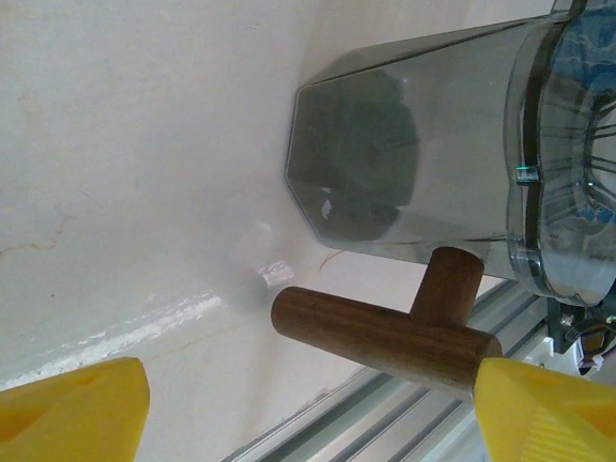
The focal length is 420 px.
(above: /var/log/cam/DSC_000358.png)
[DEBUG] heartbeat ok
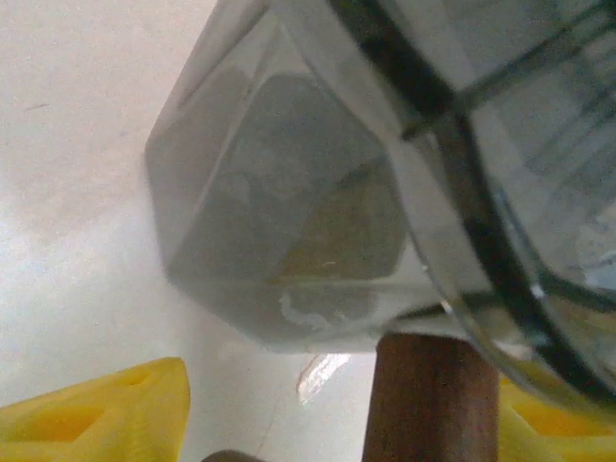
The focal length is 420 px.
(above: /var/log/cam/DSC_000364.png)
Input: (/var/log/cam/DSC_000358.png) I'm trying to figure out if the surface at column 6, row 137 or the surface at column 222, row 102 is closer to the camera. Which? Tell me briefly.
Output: The surface at column 6, row 137 is closest.
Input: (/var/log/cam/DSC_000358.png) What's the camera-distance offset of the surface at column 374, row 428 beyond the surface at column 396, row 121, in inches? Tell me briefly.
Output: The surface at column 374, row 428 is farther by 4.0 inches.
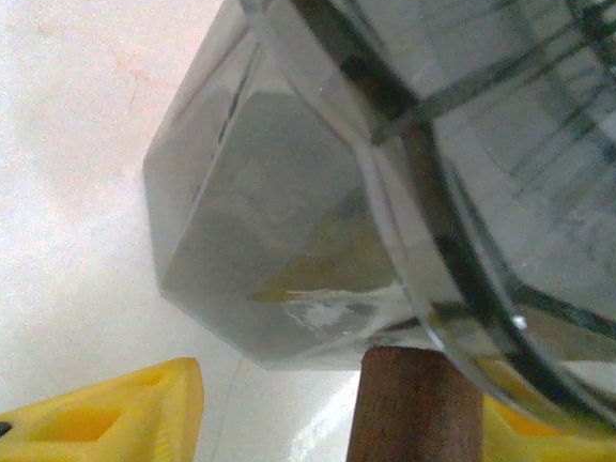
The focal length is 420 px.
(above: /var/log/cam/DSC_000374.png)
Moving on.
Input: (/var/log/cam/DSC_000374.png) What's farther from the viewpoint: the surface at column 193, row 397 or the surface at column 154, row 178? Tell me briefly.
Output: The surface at column 154, row 178 sits farther back.
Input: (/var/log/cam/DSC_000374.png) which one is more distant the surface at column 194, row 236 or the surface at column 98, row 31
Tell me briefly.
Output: The surface at column 98, row 31 is further.
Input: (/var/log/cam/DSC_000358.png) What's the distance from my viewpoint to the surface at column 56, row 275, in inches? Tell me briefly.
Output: About 5.0 inches from the camera.
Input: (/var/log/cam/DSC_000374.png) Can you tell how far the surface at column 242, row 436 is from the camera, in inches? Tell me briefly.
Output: 4.5 inches from the camera.
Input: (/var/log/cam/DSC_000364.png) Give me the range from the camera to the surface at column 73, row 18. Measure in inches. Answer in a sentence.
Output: The camera is 4.5 inches from the surface at column 73, row 18.
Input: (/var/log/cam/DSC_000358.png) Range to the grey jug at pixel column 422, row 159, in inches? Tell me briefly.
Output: Roughly 5.0 inches from the viewpoint.
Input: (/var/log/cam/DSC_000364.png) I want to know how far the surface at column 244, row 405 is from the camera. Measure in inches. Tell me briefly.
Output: 4.6 inches or so.
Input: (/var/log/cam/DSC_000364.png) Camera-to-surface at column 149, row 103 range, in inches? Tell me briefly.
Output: The surface at column 149, row 103 sits about 4.7 inches away.
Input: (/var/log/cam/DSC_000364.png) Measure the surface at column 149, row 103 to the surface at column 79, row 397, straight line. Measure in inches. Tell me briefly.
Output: Estimated: 3.2 inches.
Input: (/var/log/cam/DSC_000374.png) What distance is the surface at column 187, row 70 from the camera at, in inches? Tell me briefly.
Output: Somewhere near 5.2 inches.
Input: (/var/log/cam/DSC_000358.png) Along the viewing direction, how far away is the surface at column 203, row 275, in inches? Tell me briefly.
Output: Depth: 6.2 inches.
